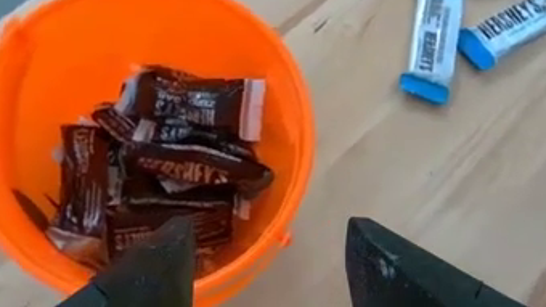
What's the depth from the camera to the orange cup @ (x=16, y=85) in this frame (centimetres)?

Approx. 23.7 centimetres.

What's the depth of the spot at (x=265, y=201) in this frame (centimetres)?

Approx. 27.0 centimetres.

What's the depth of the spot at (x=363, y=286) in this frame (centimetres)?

Approx. 9.5 centimetres.

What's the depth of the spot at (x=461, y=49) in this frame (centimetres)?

Approx. 37.1 centimetres.

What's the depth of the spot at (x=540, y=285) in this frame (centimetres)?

Approx. 33.0 centimetres.

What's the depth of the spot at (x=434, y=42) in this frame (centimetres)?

Approx. 36.2 centimetres.

